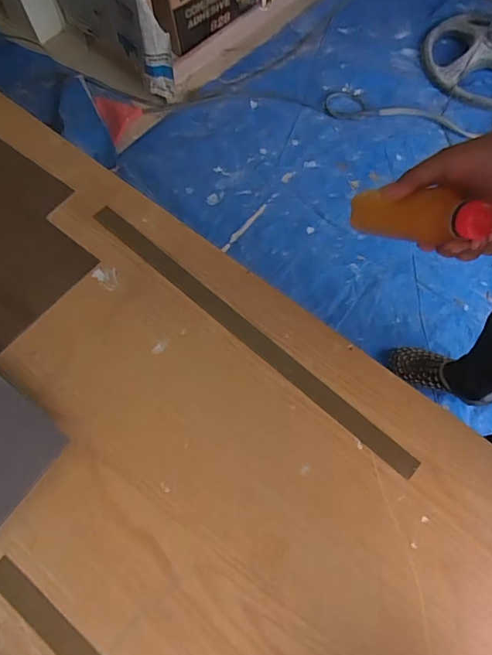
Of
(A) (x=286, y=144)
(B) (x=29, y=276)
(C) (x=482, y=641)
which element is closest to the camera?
(C) (x=482, y=641)

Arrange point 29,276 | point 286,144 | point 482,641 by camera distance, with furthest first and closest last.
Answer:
point 286,144
point 29,276
point 482,641

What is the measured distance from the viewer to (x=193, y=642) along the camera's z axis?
1.487 ft

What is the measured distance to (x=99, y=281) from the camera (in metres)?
0.637

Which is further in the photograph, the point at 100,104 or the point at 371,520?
the point at 100,104

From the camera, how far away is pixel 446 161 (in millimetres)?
381

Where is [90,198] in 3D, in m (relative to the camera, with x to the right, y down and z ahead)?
(-0.242, -0.200, 0.695)

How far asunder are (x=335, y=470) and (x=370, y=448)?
52mm

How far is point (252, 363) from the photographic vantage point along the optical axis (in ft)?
1.911

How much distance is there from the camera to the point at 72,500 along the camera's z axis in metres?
0.512

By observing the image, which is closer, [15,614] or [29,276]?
[15,614]

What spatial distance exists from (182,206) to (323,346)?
101.1 cm

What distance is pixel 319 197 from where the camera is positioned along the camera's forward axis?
1430 mm

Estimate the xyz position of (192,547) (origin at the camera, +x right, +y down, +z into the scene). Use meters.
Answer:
(-0.061, 0.251, 0.494)

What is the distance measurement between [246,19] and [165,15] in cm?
35.4

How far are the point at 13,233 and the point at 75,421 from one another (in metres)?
0.329

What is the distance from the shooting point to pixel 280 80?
5.399 ft

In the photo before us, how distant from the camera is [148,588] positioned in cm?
47.7

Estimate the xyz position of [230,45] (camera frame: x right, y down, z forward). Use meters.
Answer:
(-0.058, -1.047, 1.667)

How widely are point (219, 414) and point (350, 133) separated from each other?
1.310 m

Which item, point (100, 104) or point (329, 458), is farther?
point (100, 104)

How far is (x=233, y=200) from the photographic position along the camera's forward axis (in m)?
1.445

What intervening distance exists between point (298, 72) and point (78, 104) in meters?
0.795
